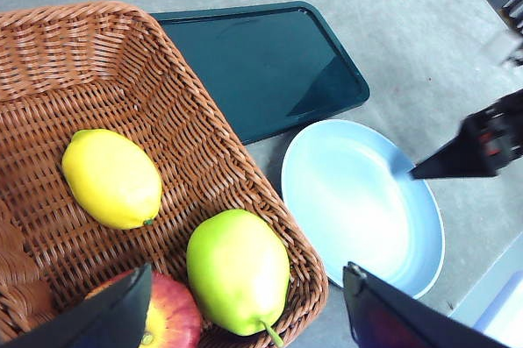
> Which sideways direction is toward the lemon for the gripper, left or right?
left
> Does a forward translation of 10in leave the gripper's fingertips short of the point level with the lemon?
no
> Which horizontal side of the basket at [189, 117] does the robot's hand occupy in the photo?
right
